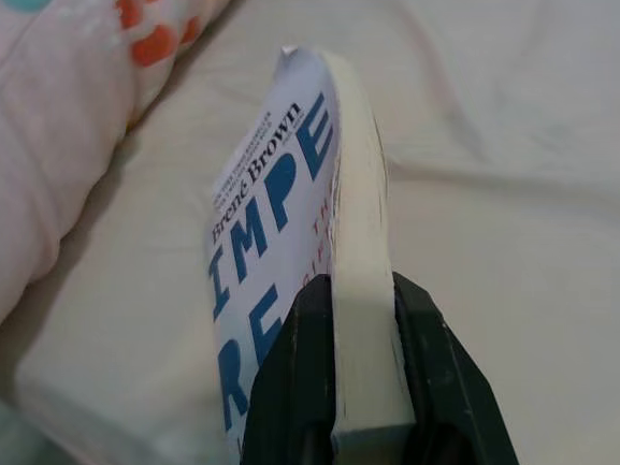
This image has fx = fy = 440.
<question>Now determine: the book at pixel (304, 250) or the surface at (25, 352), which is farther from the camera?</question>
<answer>the surface at (25, 352)</answer>
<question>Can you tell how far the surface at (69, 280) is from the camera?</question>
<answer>264 mm</answer>
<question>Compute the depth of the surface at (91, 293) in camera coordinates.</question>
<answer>254 mm</answer>
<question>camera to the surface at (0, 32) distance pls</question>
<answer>225 mm</answer>
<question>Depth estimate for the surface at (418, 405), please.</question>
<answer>66 mm</answer>
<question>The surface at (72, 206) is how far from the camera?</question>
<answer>267 mm</answer>
